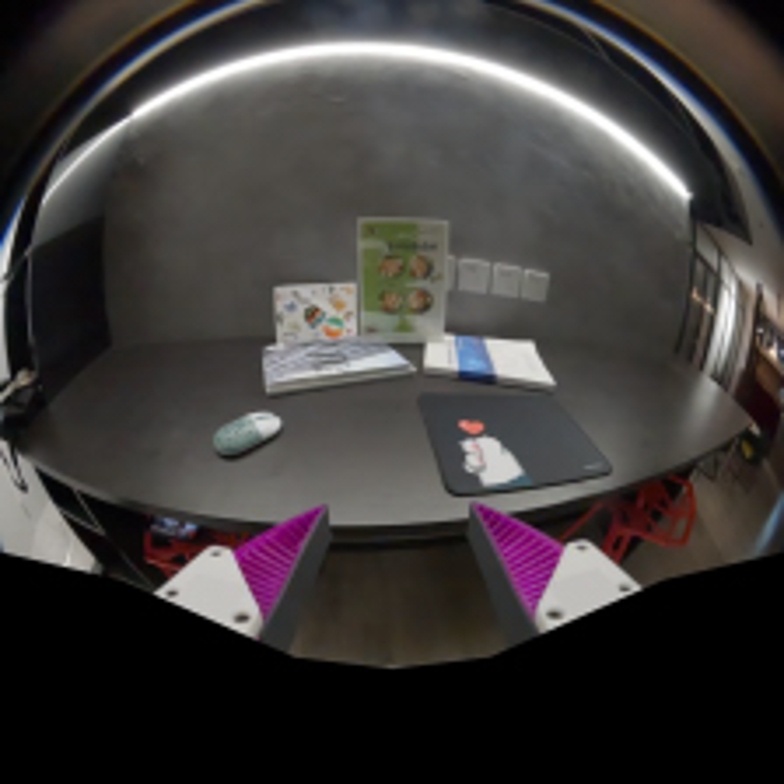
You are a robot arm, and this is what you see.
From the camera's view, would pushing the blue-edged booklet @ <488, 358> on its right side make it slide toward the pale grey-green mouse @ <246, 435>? Yes
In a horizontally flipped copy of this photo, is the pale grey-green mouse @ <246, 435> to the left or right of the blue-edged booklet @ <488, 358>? Right
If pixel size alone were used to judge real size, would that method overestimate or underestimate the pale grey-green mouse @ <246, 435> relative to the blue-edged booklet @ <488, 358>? Overestimate
